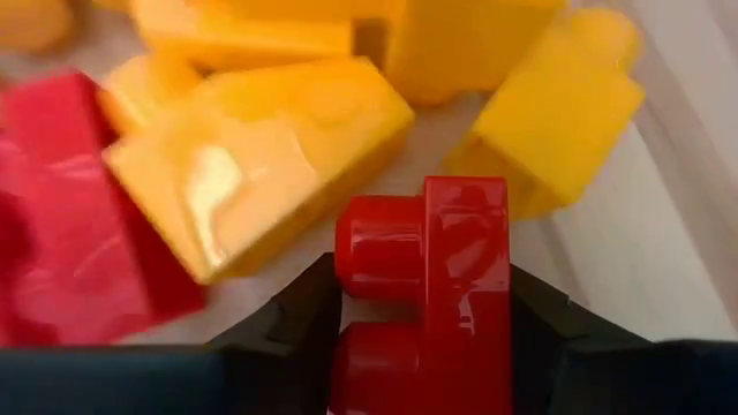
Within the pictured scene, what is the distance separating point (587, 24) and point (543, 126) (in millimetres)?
30

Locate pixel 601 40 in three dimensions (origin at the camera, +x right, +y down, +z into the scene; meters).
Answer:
(0.057, -0.042, 0.092)

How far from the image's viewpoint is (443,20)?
73 mm

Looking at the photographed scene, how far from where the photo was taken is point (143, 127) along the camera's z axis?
87 mm

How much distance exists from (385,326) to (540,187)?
0.049 metres

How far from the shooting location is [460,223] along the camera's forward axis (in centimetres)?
7.7

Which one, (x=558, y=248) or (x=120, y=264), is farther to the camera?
(x=558, y=248)

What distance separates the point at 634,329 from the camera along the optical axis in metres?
0.117

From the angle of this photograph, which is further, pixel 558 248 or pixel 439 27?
pixel 558 248

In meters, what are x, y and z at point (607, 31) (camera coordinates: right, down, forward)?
(0.059, -0.045, 0.092)

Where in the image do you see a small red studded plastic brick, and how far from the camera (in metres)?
[444,277], 0.075 metres

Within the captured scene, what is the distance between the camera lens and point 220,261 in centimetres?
8.1

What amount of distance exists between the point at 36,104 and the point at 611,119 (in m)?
0.137

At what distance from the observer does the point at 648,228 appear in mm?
122

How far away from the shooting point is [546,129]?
8.7 cm

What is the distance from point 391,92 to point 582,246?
8.1 centimetres

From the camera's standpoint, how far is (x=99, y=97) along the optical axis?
0.092m
